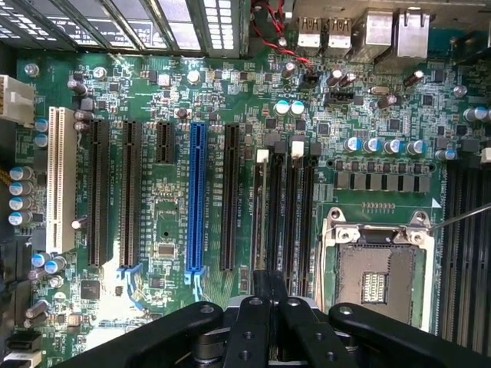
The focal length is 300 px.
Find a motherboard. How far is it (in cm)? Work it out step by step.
Position in the image: (182, 174)
Endpoints: (28, 209), (445, 187)
Size in the image = sqrt((445 - 28)**2 + (209 - 187)**2) = 418 px
Actual size ~ 26.7 cm
Distance = focal length * actual size / size in the image = 300 * 26.7 / 418 = 19.2 cm
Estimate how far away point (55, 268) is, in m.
0.184
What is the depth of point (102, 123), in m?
0.182
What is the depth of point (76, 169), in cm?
18.8
